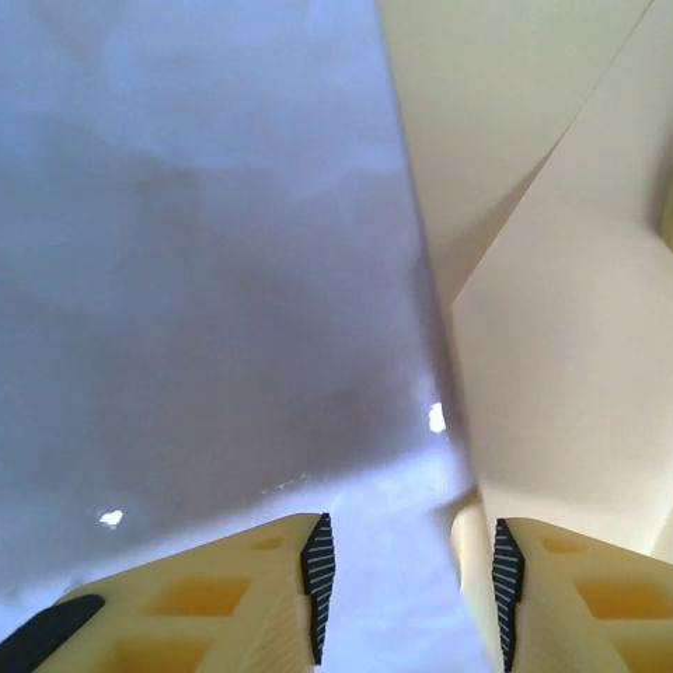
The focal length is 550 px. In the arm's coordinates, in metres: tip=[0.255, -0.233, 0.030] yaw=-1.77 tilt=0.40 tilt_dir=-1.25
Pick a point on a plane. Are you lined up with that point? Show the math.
Plane: at (471, 550)
Where the gripper would land: (378, 483)
Gap right in the image: about 0.023 m
Gap up in the image: about -0.021 m
Image right, in the arm's axes = (cos(yaw), sin(yaw)) = (cos(-1.77), sin(-1.77)) = (-0.198, -0.980)
Image up, in the arm's axes = (-sin(yaw), cos(yaw)) = (0.980, -0.198)
Move = gap right * image right + gap up * image up = 0.023 * (-0.198, -0.980) + (-0.021) * (0.980, -0.198) = (-0.025, -0.018) m
Target = tip + move = (0.255, -0.233) + (-0.025, -0.018) = (0.230, -0.251) m
Distance to move = sqrt((-0.025)^2 + (-0.018)^2) = 0.031 m
Lined up (within 0.02 m)? 0.031 >= 0.02, so no
